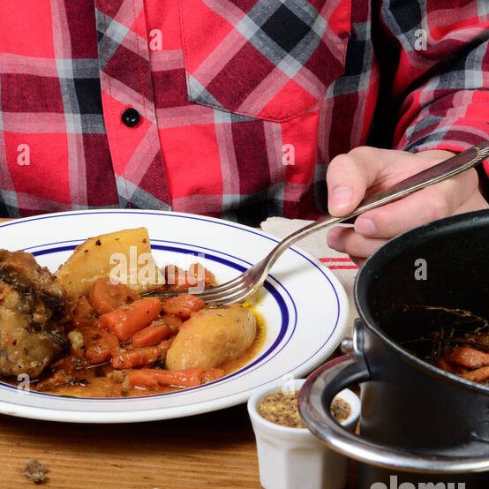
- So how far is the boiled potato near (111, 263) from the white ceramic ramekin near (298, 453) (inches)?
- 9.7 inches
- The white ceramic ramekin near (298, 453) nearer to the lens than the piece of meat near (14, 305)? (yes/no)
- yes
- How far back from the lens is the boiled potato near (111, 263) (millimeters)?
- 943 millimeters
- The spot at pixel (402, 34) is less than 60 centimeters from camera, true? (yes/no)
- no
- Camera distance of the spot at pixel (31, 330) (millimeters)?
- 850 millimeters
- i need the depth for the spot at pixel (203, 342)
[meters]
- 0.860 meters
